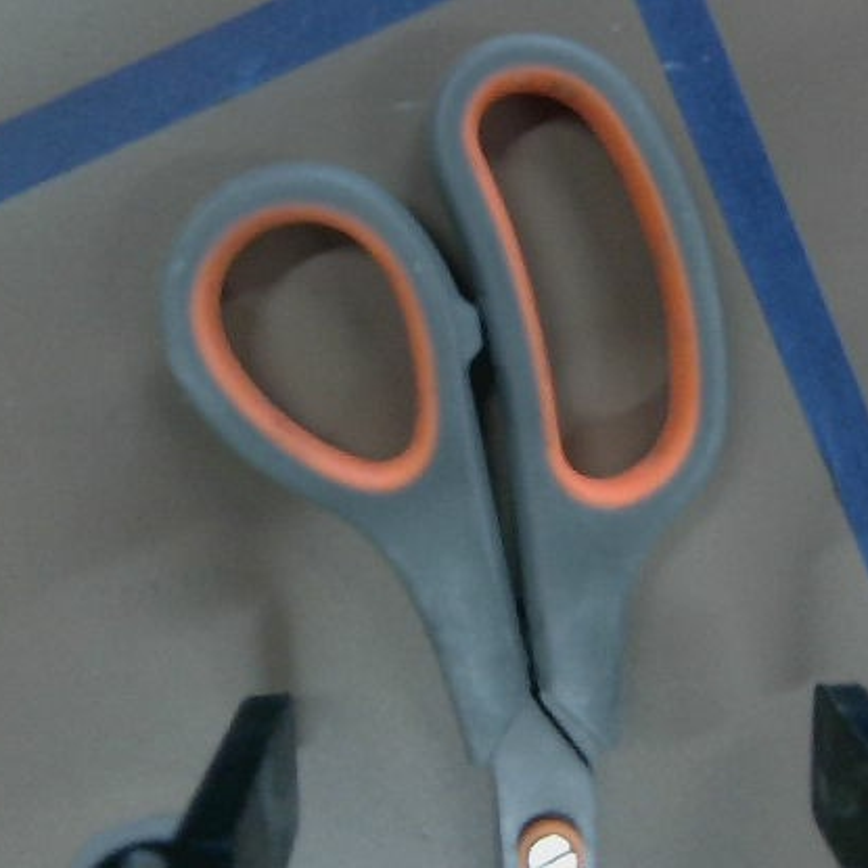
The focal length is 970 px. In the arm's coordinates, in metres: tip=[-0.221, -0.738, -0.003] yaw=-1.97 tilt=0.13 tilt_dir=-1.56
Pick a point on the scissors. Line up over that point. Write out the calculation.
Scissors: at (536, 684)
Going straight down, the gripper lands at: (548, 719)
Offset right in the image ≈ -0.004 m
Offset up in the image ≈ 0.012 m
Image right, in the arm's axes = (cos(yaw), sin(yaw)) = (cos(-1.97), sin(-1.97)) = (-0.389, -0.921)
Image up, in the arm's axes = (-sin(yaw), cos(yaw)) = (0.921, -0.389)
Move = offset right · image right + offset up · image up = -0.004 · (-0.389, -0.921) + 0.012 · (0.921, -0.389) = (0.013, -0.001) m
New position = tip + move = (-0.221, -0.738) + (0.013, -0.001) = (-0.208, -0.739) m
Distance to move = √(0.013² + (-0.001)²) = 0.013 m
Lined up to begin with (within 0.02 m)? 0.013 < 0.02, so yes
